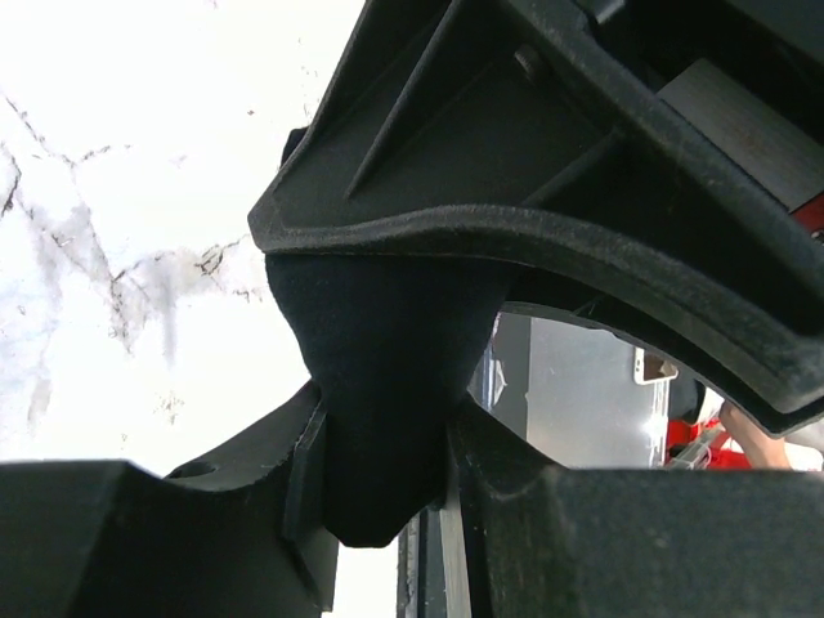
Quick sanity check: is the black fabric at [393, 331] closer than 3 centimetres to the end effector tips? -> no
